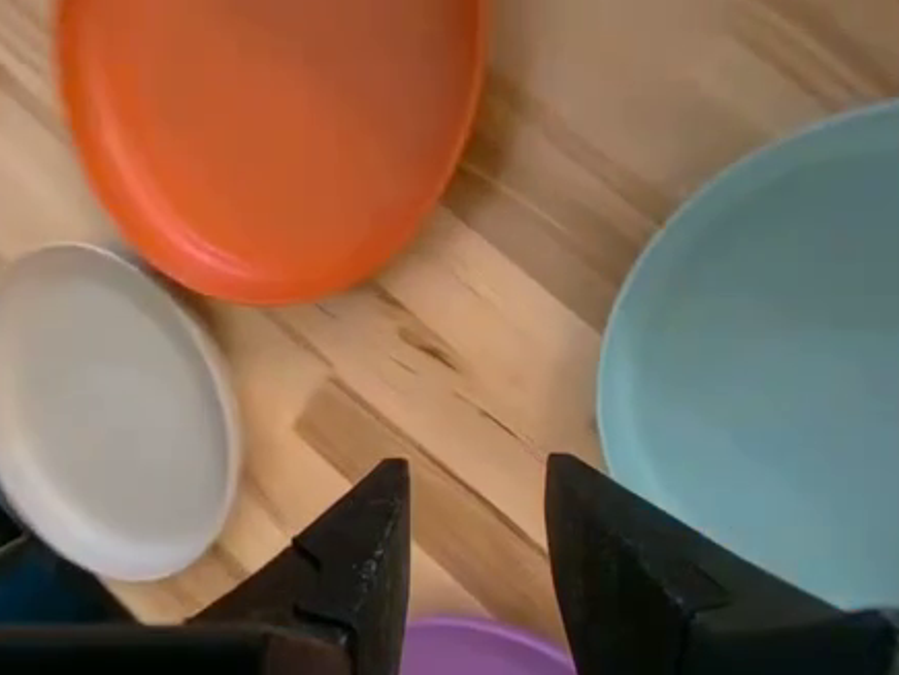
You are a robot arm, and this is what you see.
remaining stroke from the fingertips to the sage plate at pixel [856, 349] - 12.1 cm.
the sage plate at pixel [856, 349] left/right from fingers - 14.1 cm to the right.
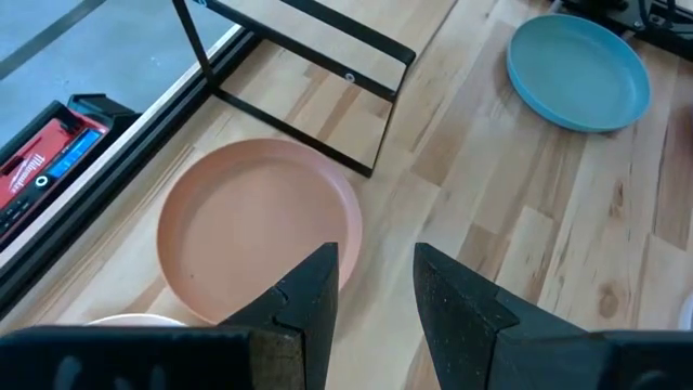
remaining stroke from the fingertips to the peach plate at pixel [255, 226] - 21.5 cm.
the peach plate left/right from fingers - 10.2 cm to the left.
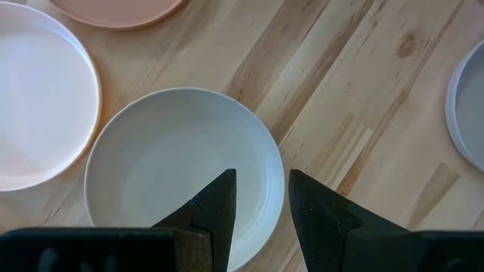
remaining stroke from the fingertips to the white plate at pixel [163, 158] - 15.2 cm.
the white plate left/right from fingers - 10.0 cm to the left.
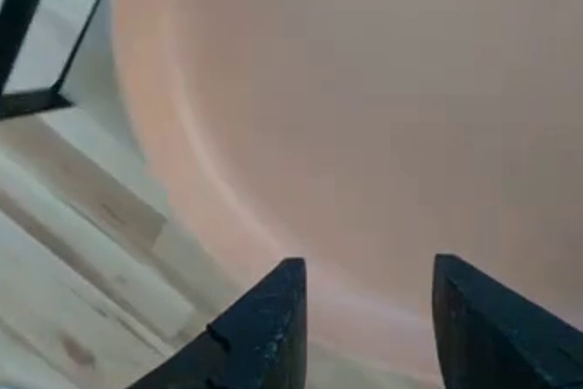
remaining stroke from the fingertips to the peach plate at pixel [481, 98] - 6.2 cm.
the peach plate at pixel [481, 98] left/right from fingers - 3.6 cm to the right.
